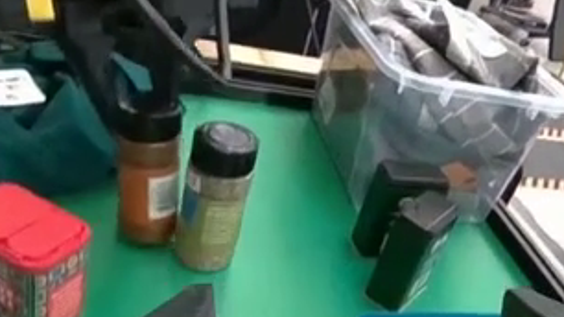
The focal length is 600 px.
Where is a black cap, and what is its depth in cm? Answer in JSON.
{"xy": [223, 152], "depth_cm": 39.2}
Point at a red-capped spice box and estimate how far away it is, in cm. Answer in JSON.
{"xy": [19, 240], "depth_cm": 31.0}
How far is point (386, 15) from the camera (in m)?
0.587
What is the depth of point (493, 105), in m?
0.507
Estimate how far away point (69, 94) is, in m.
0.485
